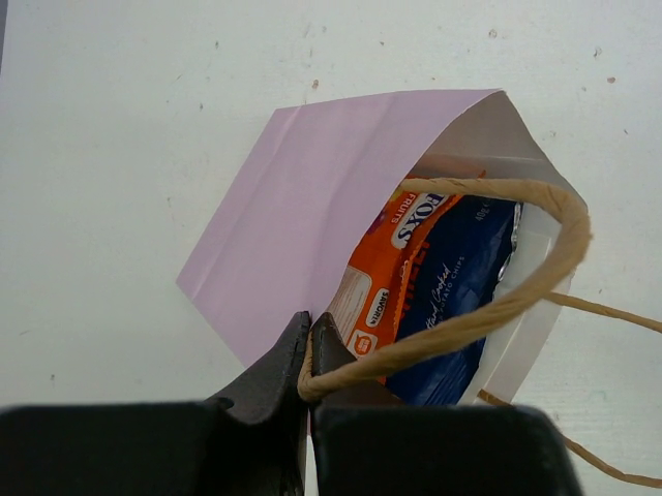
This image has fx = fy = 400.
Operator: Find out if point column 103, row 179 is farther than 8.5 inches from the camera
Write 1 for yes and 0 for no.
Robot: 1
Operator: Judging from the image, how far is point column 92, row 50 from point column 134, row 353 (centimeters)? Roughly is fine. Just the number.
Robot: 29
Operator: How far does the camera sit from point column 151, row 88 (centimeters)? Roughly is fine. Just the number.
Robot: 37
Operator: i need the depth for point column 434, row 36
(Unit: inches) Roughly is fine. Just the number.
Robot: 14
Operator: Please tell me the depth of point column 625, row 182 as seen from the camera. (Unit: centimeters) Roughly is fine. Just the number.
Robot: 33
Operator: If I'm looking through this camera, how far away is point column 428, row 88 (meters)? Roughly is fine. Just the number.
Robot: 0.35
